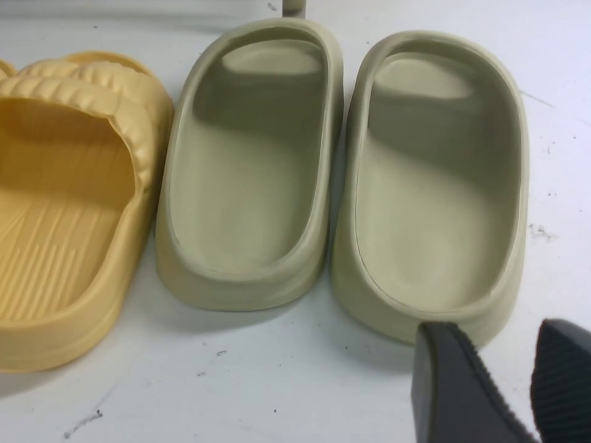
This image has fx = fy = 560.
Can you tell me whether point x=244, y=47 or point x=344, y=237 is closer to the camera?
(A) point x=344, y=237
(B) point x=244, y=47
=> (A)
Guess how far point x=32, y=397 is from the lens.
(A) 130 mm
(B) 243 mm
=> (B)
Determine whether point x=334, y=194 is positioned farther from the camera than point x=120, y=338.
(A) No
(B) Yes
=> (B)
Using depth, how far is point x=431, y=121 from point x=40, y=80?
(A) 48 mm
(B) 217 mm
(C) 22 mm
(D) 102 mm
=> (B)
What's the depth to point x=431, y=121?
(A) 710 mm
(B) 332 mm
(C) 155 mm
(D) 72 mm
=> (B)
